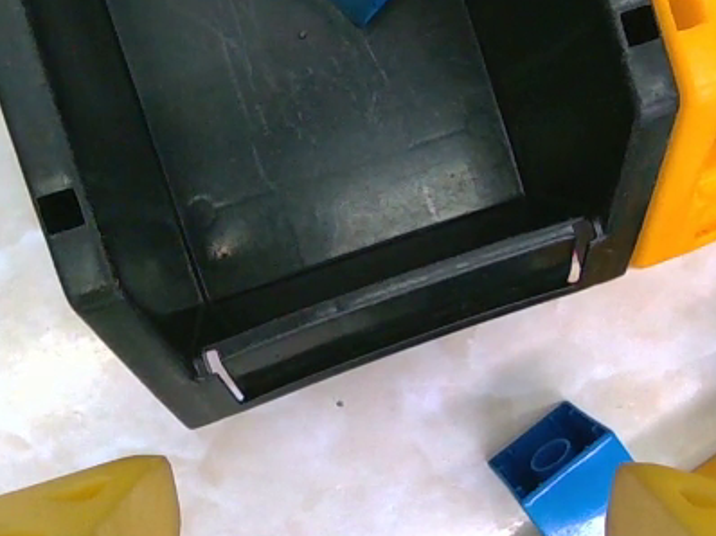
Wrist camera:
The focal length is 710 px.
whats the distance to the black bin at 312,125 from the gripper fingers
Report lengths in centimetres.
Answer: 13.0
